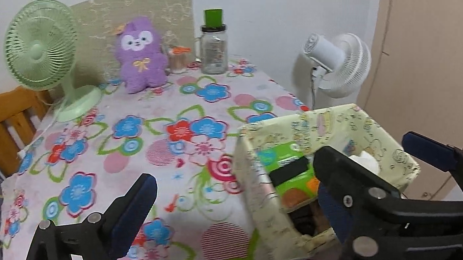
Query: Range to the small container located at [214, 54]? Roughly is fine.
Result: Looks like 21 in.
Query: Can I get the width of the small container located at [214, 54]? Roughly is fine.
Result: Looks like 3 in.
Query: I need the actual distance from the white fan located at [342, 59] to the small container located at [214, 54], not the on-screen one. Roughly is fine.
Result: About 20 in apart.
Query: closer one? the purple plush toy / the white fan
Result: Pretty sure it's the purple plush toy.
